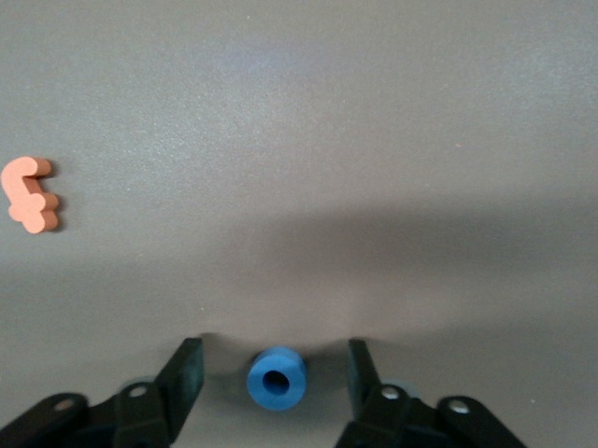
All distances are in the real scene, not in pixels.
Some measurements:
Measure the spot at (39, 364) to the spot at (216, 265), straight line.

9.6cm.

How far is the spot at (509, 260) from the spot at (95, 302)?

17.7cm.

Report the depth value at the spot at (427, 382).

15.4cm.

Could you estimate how far the spot at (216, 265) is from the camera?

15.3cm.

Would the spot at (95, 302) be more than 40cm from the camera in this shot?

No.

I'd like to know the distance between the spot at (427, 382) and the spot at (256, 195).

10.8cm.

Could you estimate how far the spot at (39, 364) is from the camera?

16.4cm.

